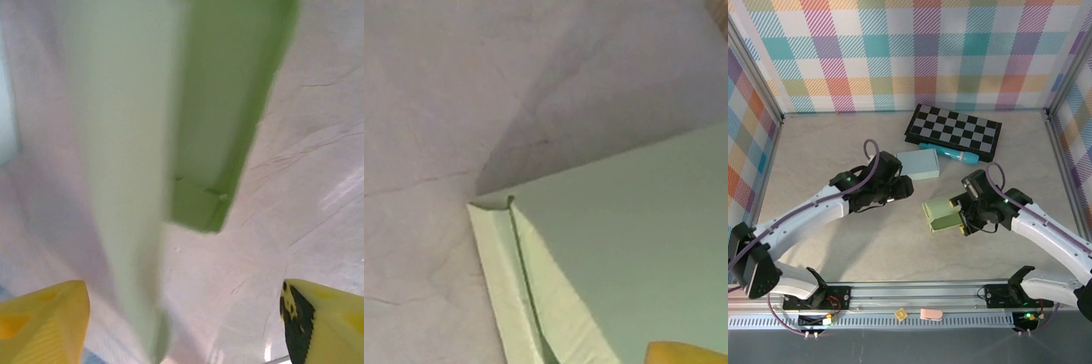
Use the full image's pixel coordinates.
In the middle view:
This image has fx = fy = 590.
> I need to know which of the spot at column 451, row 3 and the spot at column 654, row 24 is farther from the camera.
the spot at column 654, row 24
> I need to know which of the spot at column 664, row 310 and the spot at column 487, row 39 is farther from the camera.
the spot at column 487, row 39
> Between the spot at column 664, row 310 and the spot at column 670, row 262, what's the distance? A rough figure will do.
22 mm
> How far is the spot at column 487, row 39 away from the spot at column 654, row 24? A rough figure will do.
104 mm
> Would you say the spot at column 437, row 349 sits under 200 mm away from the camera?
no
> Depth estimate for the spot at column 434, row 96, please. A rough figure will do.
266 mm
